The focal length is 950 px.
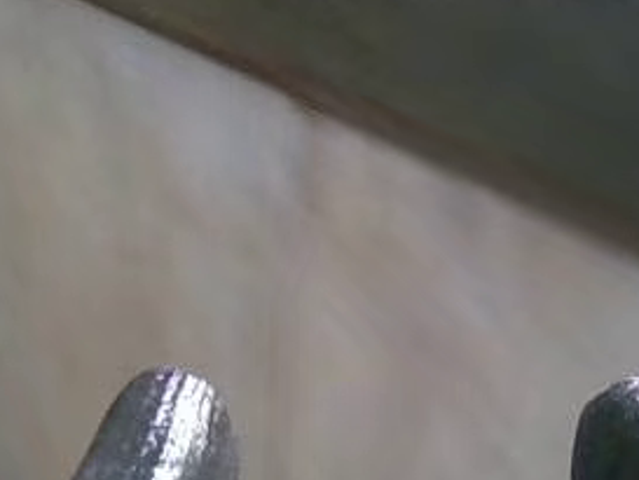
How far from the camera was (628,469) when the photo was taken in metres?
0.09

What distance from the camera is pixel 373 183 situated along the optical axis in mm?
388

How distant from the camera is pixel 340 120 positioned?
388 mm

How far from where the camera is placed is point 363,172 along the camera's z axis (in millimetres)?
389

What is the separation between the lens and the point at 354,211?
1.312 feet

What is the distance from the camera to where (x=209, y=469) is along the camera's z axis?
86 millimetres
